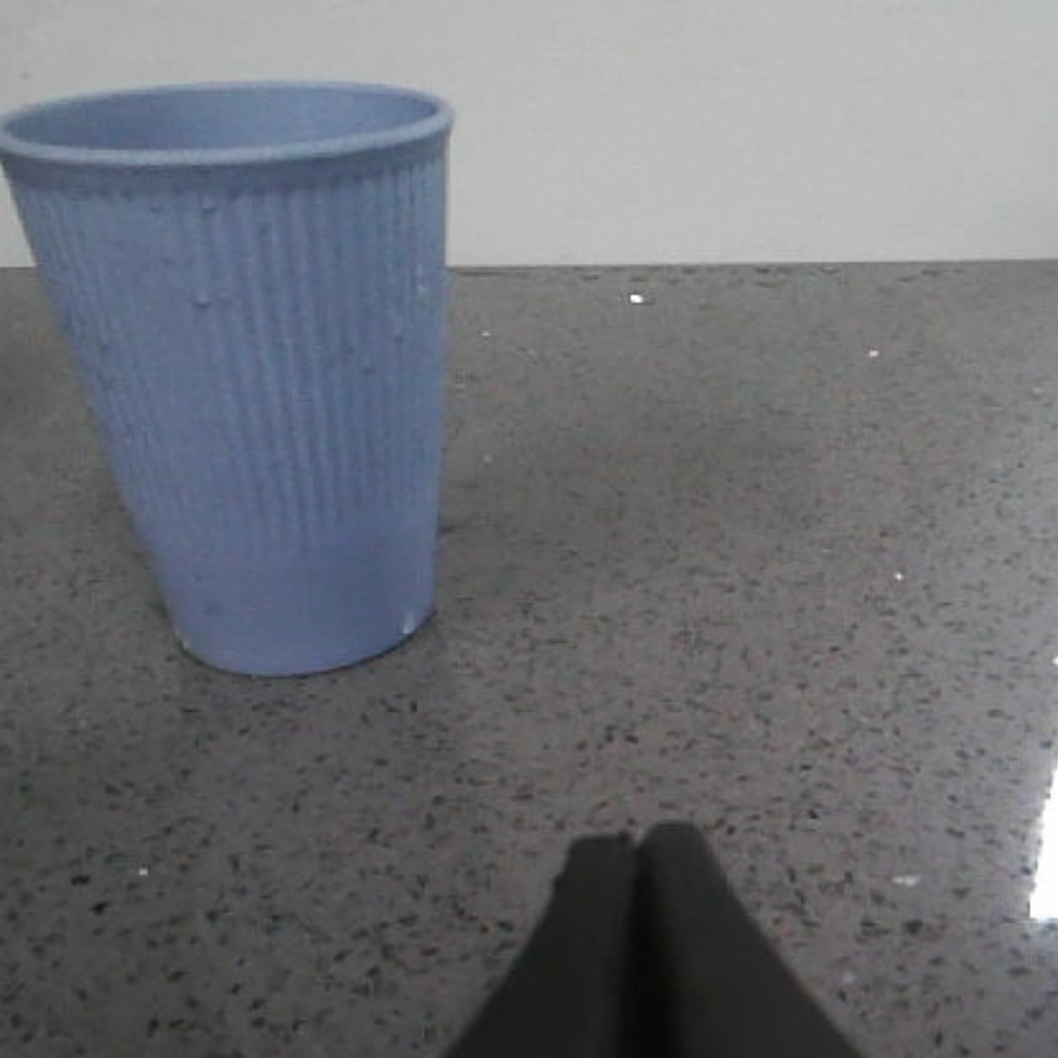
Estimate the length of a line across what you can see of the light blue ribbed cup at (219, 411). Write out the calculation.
Actual size ≈ 12.5 cm
Endpoints: (219, 85), (219, 667)
Size in the image = 667 - 85 = 582 px
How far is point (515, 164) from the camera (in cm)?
52.1
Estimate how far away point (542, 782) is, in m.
0.231
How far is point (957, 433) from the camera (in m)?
0.378
